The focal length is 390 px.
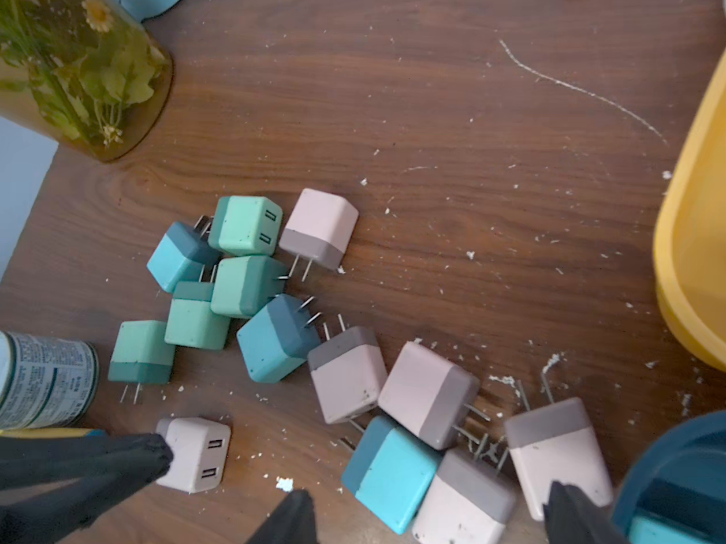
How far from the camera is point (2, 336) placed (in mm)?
370

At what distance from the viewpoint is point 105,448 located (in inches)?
5.70

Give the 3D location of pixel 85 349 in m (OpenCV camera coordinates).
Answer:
(-0.260, 0.071, 0.411)

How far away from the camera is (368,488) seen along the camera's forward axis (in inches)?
8.46

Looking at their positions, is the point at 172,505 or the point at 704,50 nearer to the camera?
the point at 704,50

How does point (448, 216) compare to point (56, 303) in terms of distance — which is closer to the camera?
point (448, 216)

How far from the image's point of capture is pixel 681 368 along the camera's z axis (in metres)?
0.18

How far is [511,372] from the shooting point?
22.0cm

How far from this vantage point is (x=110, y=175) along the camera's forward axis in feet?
1.70

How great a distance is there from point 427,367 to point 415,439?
3.9 cm

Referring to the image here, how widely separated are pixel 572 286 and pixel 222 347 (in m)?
0.27

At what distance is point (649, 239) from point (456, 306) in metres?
0.12

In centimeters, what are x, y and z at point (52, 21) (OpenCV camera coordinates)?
(-28.0, -21.3, 41.5)

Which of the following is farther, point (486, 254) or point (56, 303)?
point (56, 303)

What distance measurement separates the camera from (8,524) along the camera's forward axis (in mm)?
154

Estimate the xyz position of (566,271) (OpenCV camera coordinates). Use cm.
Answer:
(12.5, 0.0, 22.2)

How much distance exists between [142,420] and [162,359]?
0.06 metres

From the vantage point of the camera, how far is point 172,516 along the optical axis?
0.31 m

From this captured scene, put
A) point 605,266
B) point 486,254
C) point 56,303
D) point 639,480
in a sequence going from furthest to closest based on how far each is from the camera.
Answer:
point 56,303
point 486,254
point 605,266
point 639,480

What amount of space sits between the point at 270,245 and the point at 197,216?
0.12 m

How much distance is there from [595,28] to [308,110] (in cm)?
24.8

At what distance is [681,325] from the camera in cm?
14.1

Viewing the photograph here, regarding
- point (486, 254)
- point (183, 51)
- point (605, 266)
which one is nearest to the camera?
point (605, 266)
